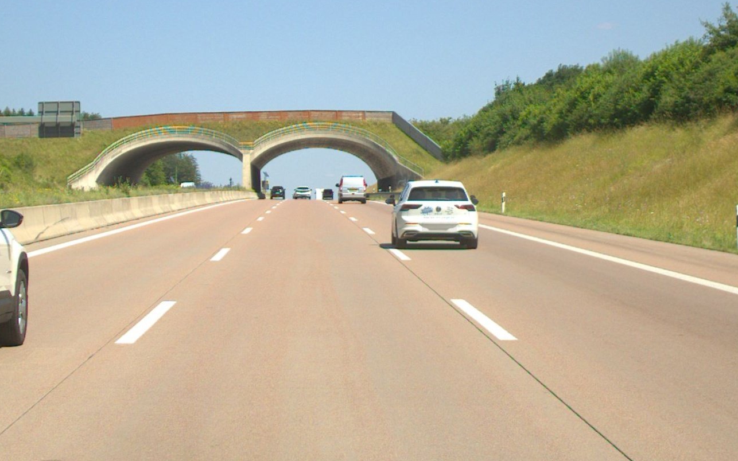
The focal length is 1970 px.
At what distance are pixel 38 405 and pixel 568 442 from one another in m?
3.68

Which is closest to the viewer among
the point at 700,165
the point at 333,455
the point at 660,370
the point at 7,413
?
the point at 333,455

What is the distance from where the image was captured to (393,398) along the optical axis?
1350cm

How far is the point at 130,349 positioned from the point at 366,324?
3.44m

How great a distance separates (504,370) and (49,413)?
4274mm

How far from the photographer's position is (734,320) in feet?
68.5

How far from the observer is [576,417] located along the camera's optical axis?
40.9 ft

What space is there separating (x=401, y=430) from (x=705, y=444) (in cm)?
180

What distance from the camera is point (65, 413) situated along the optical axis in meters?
12.5

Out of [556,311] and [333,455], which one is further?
[556,311]

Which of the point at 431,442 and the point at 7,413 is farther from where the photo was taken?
the point at 7,413

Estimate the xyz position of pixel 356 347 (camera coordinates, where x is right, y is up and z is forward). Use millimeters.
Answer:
(-114, -1032, 17429)

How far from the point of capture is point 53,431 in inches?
460

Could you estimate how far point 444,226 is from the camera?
39.4 m

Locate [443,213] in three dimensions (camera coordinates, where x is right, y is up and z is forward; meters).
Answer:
(1.50, 0.35, 39.53)

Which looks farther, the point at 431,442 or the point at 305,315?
the point at 305,315

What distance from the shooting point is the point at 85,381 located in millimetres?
14504

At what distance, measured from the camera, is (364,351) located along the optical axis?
1693 centimetres

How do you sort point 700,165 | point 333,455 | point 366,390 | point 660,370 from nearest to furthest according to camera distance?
1. point 333,455
2. point 366,390
3. point 660,370
4. point 700,165

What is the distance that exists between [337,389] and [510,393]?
48.7 inches

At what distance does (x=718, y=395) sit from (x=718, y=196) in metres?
48.5

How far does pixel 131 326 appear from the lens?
19498mm

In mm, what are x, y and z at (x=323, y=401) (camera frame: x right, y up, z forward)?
(-307, -1143, 13211)
